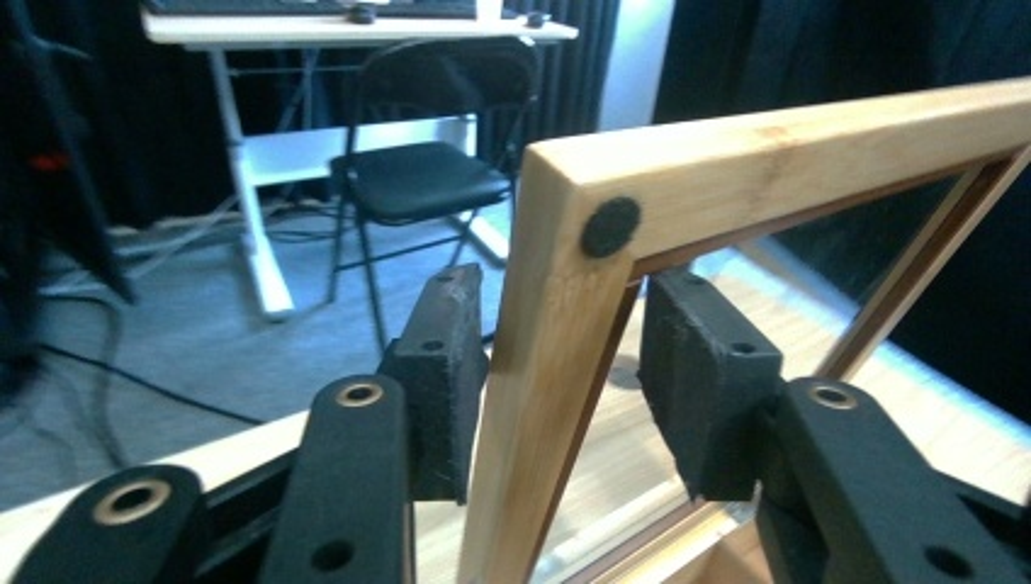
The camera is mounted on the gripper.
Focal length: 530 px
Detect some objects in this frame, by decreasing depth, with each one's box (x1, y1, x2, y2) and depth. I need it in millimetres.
white desk: [141, 12, 579, 319], 1579 mm
black curtain: [657, 0, 1031, 419], 1258 mm
black folding chair: [328, 36, 540, 348], 1114 mm

